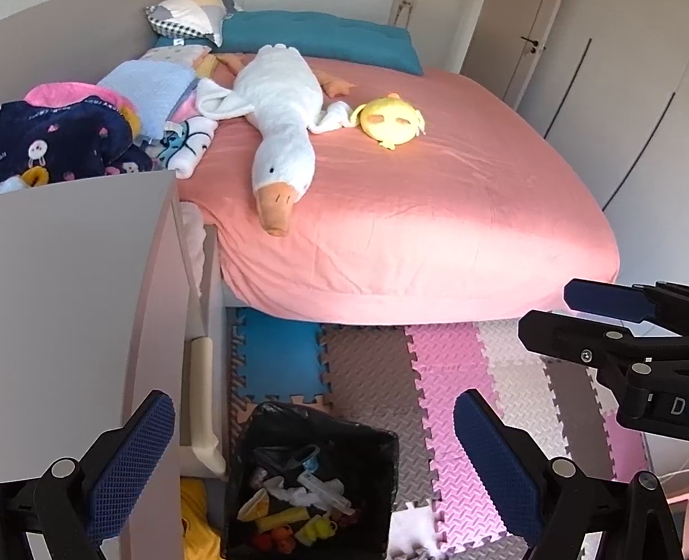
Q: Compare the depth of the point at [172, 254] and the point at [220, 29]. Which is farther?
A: The point at [220, 29].
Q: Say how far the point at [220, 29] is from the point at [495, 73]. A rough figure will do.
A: 2187 mm.
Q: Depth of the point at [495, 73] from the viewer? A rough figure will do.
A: 2338 mm.
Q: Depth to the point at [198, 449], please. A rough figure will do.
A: 432 mm.
